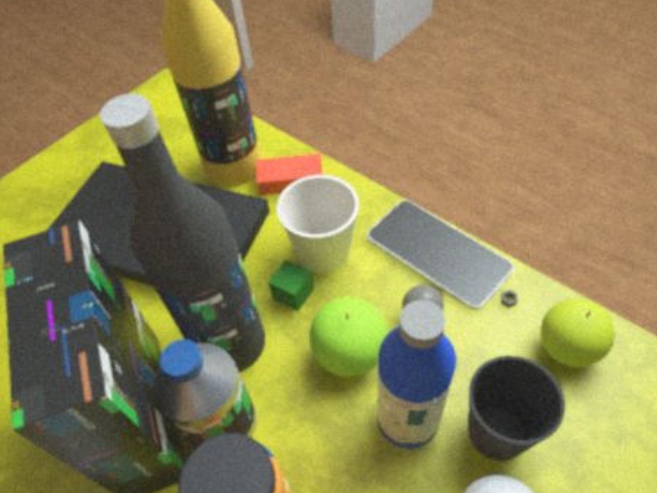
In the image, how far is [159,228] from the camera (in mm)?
392

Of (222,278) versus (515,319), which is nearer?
(222,278)

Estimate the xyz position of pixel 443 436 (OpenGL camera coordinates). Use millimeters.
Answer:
(106, -175, -506)

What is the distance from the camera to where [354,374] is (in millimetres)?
517

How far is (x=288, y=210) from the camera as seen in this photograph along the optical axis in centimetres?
60.2

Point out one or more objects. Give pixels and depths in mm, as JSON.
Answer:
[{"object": "cup", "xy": [512, 407], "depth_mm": 506}, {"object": "bottle", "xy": [414, 376], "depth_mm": 391}]

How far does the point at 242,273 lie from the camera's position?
478 millimetres

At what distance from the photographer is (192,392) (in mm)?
423

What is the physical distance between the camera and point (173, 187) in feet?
1.255

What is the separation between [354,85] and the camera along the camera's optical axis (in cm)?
228.1

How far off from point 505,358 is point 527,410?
67mm

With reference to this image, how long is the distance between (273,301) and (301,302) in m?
0.033

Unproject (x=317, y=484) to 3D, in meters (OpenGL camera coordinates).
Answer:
(-0.010, -0.212, -0.487)

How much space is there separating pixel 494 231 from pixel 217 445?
152.7 cm

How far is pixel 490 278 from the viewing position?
0.597 metres

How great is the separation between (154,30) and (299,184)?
2353mm
